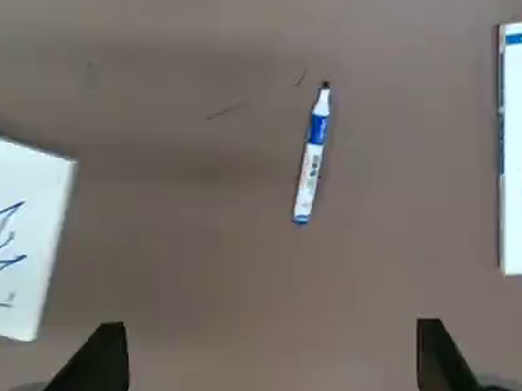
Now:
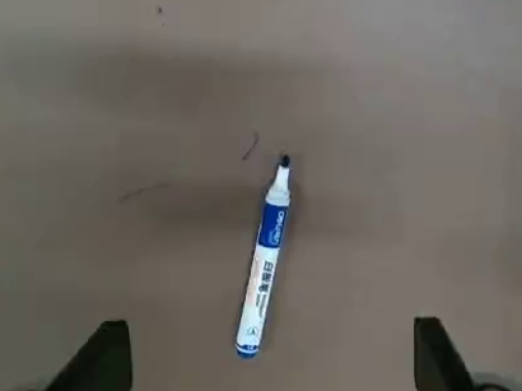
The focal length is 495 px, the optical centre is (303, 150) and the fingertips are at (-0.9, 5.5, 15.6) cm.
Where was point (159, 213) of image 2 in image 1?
[239, 124]
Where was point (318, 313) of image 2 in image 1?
[351, 192]
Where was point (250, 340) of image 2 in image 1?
[303, 212]
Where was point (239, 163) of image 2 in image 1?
[293, 88]
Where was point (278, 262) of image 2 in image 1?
[323, 155]
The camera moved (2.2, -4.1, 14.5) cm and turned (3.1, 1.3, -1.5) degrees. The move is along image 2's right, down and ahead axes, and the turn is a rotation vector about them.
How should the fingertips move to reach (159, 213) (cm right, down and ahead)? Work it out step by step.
Match in image 1: (239, 124)
Lens distortion: small
Corrected for the turn = (239, 124) rotated by (-3.1, -1.3, 1.5) degrees = (228, 149)
Parallax in x = 228 - 159 = 69 px
Pixels from centre = 228 - 303 = -75 px
Depth = (focal length × move right - pixels from centre × move ahead) / parallax = (495 × 2.2 - (-75) × 14.5) / 69 = (1089 - (-1087.5)) / 69 = 2176.5 / 69 = 31.5 cm
Right of the camera = (x - centre x) × depth / focal length = (159 - 303) × 31.5 / 495 = -9.2 cm
Down from the camera = (y - centre y) × depth / focal length = (213 - 150) × 31.5 / 495 = 4.0 cm
Offset = (right, down, depth) - fingertips = (-9.2, 4.0, 31.5) - (-0.9, 5.5, 15.6) = (-8.3, -1.5, 15.9) cm
If I closed now, would that point be between the fingertips? no
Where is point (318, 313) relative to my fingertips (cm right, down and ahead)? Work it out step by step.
Match in image 1: (351, 192)
Lens distortion: small
Corrected for the turn = (351, 192) rotated by (-3.1, -1.3, 1.5) degrees = (338, 220)
Parallax in y = 220 - 313 = -93 px
Pixels from centre = 220 - 150 = 70 px
Depth = (focal length × move down - pixels from centre × move ahead) / parallax = (495 × (-4.1) - 70 × 14.5) / (-93) = (-2029.5 - 1015) / (-93) = -3044.5 / (-93) = 32.7 cm
Right of the camera = (x - centre x) × depth / focal length = (318 - 303) × 32.7 / 495 = 1.0 cm
Down from the camera = (y - centre y) × depth / focal length = (313 - 150) × 32.7 / 495 = 10.8 cm
Offset = (right, down, depth) - fingertips = (1.0, 10.8, 32.7) - (-0.9, 5.5, 15.6) = (1.9, 5.3, 17.1) cm
If I closed now, would that point be between the fingertips? no
